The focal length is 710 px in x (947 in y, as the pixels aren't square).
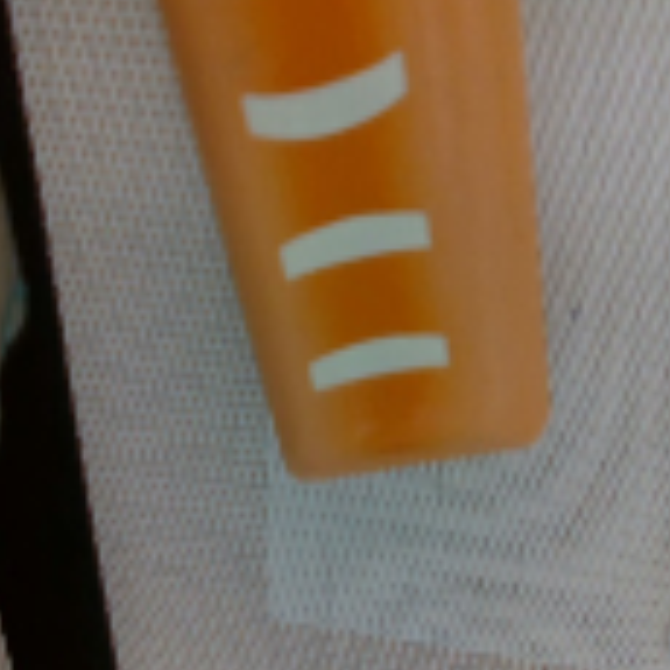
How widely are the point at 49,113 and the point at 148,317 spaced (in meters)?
0.03

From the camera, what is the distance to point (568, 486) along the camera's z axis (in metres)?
0.16

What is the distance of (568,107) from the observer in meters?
0.13

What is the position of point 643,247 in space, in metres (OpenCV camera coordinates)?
(0.061, -0.013, 0.141)

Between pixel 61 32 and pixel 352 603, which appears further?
pixel 352 603

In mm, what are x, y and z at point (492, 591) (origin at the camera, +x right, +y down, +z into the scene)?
(39, 47, 174)

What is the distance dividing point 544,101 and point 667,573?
99 millimetres

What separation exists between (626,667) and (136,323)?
0.464 ft

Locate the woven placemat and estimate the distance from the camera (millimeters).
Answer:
(469, 585), 172 millimeters

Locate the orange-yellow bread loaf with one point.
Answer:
(352, 206)

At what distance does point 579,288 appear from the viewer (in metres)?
0.14

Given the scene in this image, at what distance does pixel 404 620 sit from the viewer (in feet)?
0.58

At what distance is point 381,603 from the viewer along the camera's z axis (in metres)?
0.17

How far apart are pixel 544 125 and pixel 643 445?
63 millimetres

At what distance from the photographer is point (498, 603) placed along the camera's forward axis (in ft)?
0.57

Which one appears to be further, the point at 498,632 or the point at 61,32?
the point at 498,632

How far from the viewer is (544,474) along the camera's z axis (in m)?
0.16

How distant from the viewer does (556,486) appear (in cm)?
16.3

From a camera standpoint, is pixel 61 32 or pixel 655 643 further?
pixel 655 643
